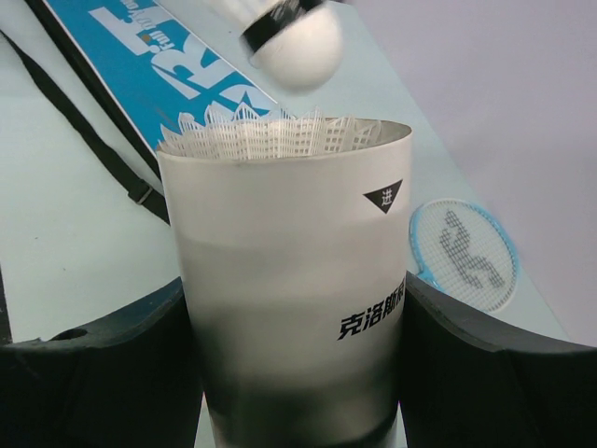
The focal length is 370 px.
> Need depth of the point at [203, 22] from the camera. In cm, please.
57.6 cm.
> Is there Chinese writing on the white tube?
Yes, in black.
> In three-dimensional space, how far apart are the point at [395, 381] and the bag @ [159, 56] in cm?
51.2 cm.
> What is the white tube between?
The black gripper fingers.
> Looking at this photo, what's the depth of the point at [331, 183] in cm?
7.0 cm.
> Please tell me the depth of the table @ [56, 234] as seen from the camera. In cm, please.
33.5 cm.
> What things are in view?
A white tube with shuttlecocks, a blue and white bag with a black strap, and a small racket on a pale surface.
